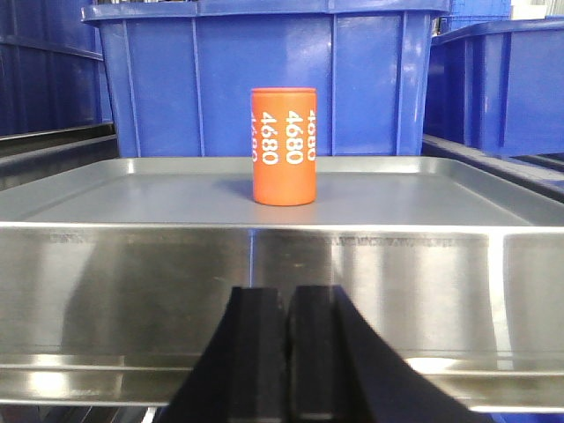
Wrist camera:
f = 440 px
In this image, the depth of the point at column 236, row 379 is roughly 80 mm.
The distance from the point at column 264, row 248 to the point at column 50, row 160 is 325 mm.
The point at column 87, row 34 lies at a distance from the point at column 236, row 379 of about 1010 mm.
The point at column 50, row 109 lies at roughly 811 mm from the camera.
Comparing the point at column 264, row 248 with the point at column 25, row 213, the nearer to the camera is the point at column 264, row 248.
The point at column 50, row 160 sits 420 mm from the camera.
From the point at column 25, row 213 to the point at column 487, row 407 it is 295 mm.
